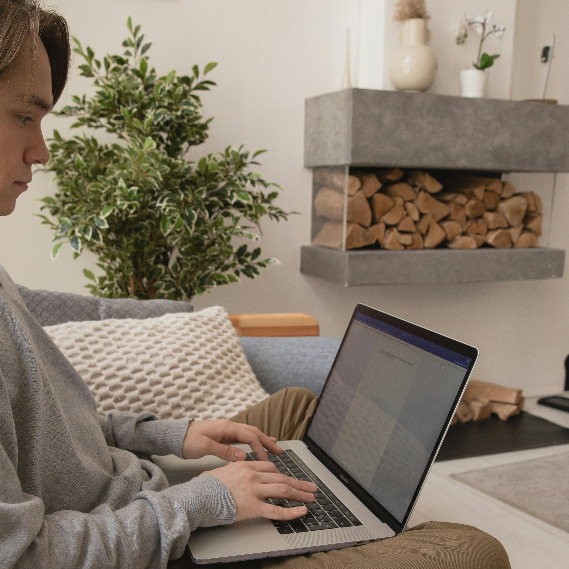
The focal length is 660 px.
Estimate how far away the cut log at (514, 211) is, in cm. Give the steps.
Edges: (513, 196), (513, 227)
True span ≈ 14.0 cm
Apparent span = 227 - 196 = 31 px
Depth = focal length * true span / apparent span = 660 * 14.0 / 31 = 298.1 cm
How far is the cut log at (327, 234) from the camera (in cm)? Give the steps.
Edges: (312, 239), (342, 239)
True span ≈ 12.9 cm
Apparent span = 342 - 312 = 30 px
Depth = focal length * true span / apparent span = 660 * 12.9 / 30 = 283.8 cm
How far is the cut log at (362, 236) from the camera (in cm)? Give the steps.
Edges: (346, 238), (375, 238)
True span ≈ 12.0 cm
Apparent span = 375 - 346 = 29 px
Depth = focal length * true span / apparent span = 660 * 12.0 / 29 = 273.1 cm
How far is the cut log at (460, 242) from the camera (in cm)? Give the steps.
Edges: (447, 243), (477, 243)
True span ≈ 12.8 cm
Apparent span = 477 - 447 = 30 px
Depth = focal length * true span / apparent span = 660 * 12.8 / 30 = 281.6 cm
